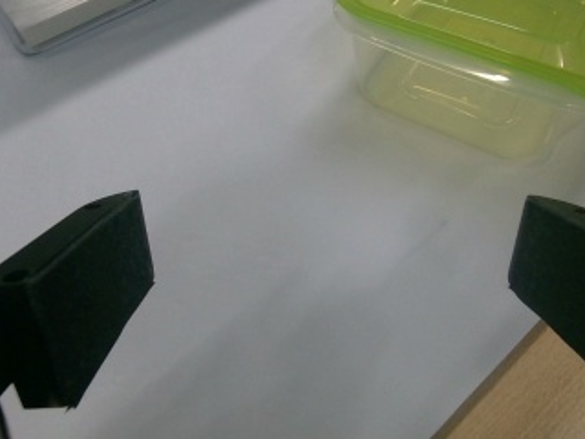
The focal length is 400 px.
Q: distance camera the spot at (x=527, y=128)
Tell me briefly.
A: The camera is 16.9 centimetres from the spot at (x=527, y=128).
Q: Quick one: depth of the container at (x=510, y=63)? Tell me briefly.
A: 11.8 centimetres or so.
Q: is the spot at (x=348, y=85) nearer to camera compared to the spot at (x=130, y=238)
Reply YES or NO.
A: NO.
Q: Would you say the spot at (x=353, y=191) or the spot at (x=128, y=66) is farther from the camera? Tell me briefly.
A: That would be the spot at (x=128, y=66).
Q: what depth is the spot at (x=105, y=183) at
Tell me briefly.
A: That's 16.7 centimetres.
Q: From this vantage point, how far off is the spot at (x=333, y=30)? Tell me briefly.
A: About 20.9 centimetres from the camera.
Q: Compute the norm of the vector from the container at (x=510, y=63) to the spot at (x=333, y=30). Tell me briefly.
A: 11.4 centimetres or so.
